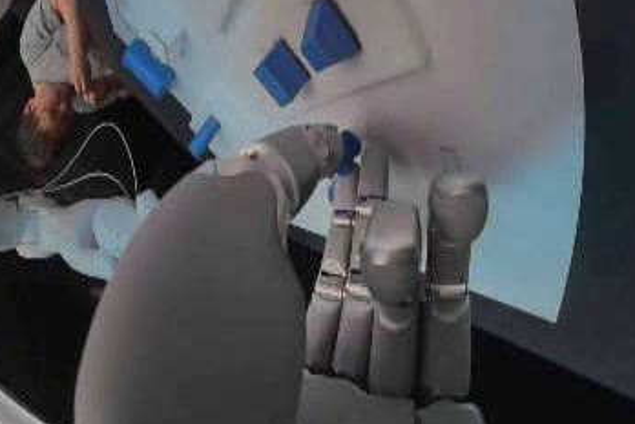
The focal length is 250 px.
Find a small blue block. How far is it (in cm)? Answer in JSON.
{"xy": [329, 37], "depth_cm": 7.8}
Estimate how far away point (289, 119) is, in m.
0.167
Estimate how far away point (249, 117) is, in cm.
21.3
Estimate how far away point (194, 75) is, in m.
0.223
